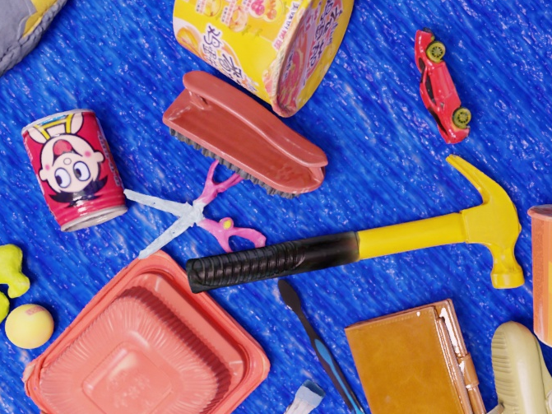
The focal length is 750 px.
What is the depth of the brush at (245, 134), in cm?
65.8
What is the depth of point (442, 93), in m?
0.661
